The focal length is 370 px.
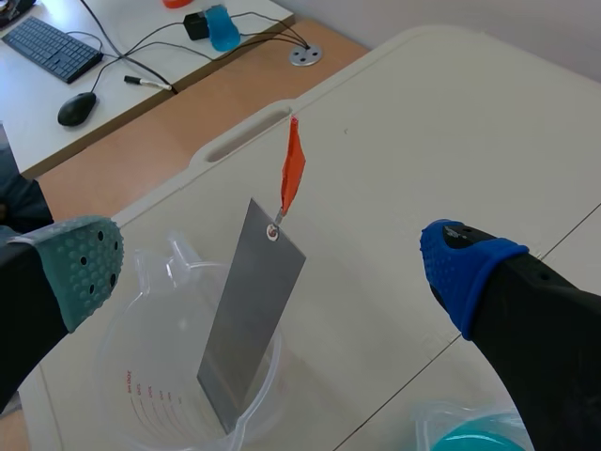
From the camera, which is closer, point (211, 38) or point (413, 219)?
point (413, 219)

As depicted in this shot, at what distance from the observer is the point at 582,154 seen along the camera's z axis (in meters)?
0.30

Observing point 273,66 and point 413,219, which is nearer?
point 413,219

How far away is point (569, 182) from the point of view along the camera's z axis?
29.1cm

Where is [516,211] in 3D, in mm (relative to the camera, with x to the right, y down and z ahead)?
(165, -9, 286)

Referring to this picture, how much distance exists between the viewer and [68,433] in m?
0.25

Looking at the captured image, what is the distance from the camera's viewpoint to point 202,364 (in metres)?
0.24

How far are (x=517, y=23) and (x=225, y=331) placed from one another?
1.806 ft

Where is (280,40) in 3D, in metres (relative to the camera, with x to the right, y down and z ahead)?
(-0.059, -0.416, 0.834)

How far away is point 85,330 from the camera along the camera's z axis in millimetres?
289

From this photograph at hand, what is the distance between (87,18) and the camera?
1019mm

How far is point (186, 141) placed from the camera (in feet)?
2.31

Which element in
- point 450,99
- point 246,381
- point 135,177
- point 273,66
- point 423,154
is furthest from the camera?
point 273,66

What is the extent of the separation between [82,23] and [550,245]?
123.1cm

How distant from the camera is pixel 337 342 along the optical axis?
255mm

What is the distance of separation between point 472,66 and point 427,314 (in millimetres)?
273

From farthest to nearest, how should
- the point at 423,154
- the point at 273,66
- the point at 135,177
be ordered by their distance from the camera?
the point at 273,66 → the point at 135,177 → the point at 423,154

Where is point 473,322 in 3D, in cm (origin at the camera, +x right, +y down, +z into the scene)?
(4.3, 2.6, 9.4)

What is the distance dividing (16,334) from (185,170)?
0.30 m

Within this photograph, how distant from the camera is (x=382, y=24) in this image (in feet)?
2.27

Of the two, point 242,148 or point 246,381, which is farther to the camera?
point 242,148

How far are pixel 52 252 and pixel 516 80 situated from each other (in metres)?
0.41

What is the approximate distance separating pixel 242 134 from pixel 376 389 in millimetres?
277
